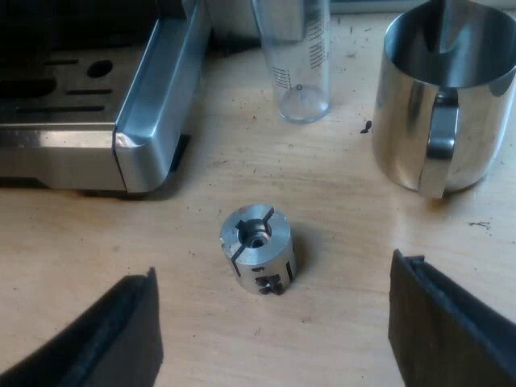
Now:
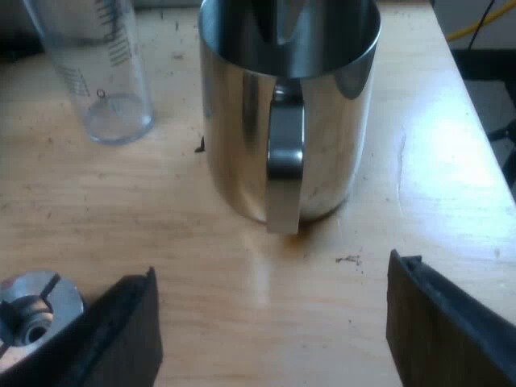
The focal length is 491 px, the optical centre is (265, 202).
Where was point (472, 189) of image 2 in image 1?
out of view
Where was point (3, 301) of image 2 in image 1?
[240, 220]
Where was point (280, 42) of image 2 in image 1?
[441, 51]
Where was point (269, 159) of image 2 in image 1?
[429, 144]
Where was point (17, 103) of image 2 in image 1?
[230, 88]
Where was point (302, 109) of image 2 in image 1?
[457, 109]
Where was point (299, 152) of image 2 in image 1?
[452, 141]
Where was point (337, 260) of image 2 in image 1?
[470, 224]
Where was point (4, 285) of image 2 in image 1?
[241, 210]
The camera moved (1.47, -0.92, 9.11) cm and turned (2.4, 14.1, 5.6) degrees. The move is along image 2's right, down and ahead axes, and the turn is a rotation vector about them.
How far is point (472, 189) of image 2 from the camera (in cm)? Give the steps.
Match in image 1: out of view, so can't triangulate
Estimated depth ≈ 26.2 cm
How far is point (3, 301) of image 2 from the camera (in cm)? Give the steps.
Match in image 1: (240, 220)
Lens distortion: small
With the camera's turn undone = (240, 220) rotated by (-2.4, -14.1, -5.6) degrees = (118, 251)
Disparity in x = 118 − 3 = 115 px
Pixels from centre = 118 − 265 = -147 px
Depth = (focal length × move right − pixels from centre × move ahead) / disparity = (491 × 1.47 − (-147) × 9.11) / 115 = (721.77 − (-1339.17)) / 115 = 2060.94 / 115 = 17.9 cm
